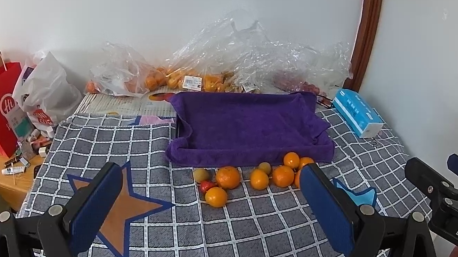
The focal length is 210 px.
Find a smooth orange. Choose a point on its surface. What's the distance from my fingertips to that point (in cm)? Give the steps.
Where the fingertips would meet: pixel (211, 159), depth ≈ 13.1 cm
Smooth orange: pixel (228, 176), depth ≈ 33.3 cm
Ahead = object depth − fingertip depth = 33.3 − 13.1 = 20.2 cm
Right of the fingertips ≈ 2.7 cm
Down from the fingertips ≈ 8.4 cm
Straight-line distance = √(ahead² + right² + down²) = √(20.2² + 2.7² + 8.4²) = 22.0 cm
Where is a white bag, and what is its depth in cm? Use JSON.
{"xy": [46, 96], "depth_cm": 49.0}
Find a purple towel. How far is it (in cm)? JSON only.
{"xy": [224, 129], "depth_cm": 47.0}
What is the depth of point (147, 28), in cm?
59.7
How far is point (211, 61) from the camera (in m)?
0.602
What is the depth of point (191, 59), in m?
0.595
